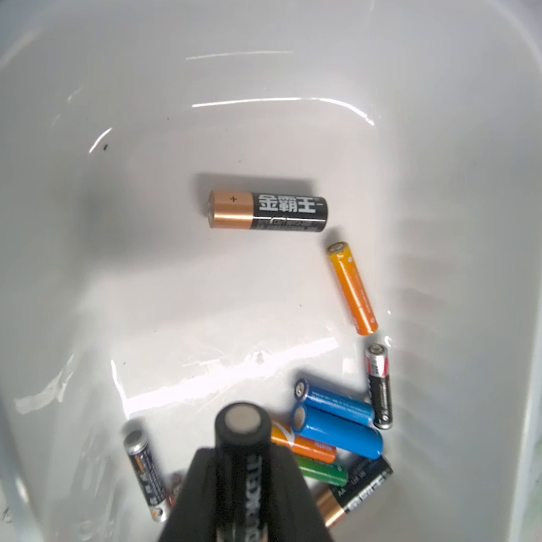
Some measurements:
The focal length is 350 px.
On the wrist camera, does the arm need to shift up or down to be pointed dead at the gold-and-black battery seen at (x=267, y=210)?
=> up
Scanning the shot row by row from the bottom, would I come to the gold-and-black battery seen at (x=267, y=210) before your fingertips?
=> no
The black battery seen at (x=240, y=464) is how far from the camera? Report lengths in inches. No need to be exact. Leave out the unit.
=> 3
